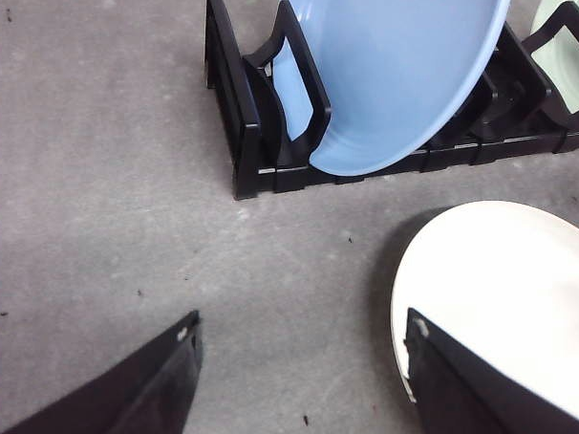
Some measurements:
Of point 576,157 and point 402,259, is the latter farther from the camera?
No
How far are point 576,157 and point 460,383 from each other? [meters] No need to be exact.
About 0.41 metres
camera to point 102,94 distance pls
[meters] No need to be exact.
About 0.34 metres
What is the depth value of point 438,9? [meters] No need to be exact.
About 0.25 metres
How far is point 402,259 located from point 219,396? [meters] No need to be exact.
About 0.14 metres
